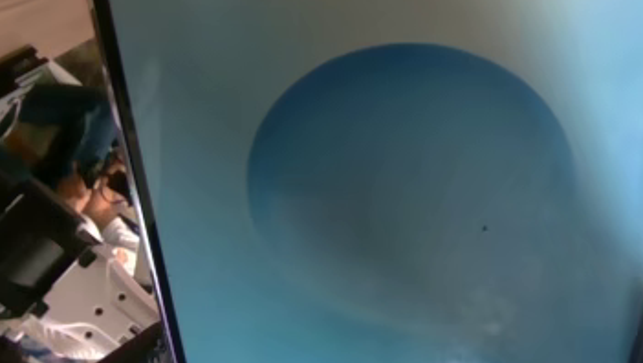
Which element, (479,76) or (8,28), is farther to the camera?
(8,28)

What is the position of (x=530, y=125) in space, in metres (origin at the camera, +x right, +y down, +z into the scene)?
(0.026, -0.007, 0.070)

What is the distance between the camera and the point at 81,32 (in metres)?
0.678

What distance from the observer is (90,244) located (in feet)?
1.600

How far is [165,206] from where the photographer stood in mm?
82

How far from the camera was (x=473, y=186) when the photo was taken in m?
0.075

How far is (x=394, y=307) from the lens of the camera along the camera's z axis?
0.087 metres

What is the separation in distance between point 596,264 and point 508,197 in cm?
1.7

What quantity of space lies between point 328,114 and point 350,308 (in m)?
0.031

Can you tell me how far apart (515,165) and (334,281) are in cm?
3.0

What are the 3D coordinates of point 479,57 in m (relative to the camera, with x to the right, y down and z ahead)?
(0.018, -0.014, 0.066)

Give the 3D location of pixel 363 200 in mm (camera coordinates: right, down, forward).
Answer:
(6, 2, 79)

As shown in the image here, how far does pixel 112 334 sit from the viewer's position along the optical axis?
477 millimetres

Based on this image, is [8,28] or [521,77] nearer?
[521,77]

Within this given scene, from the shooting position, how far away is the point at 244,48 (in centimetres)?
7.0

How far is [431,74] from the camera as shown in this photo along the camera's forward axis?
0.224 ft

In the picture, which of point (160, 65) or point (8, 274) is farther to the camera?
point (8, 274)

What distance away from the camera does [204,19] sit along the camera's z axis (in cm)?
6.8

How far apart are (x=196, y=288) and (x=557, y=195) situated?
0.169 feet

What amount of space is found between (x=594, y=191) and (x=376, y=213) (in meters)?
0.029

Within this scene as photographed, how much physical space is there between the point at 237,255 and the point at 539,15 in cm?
5.1
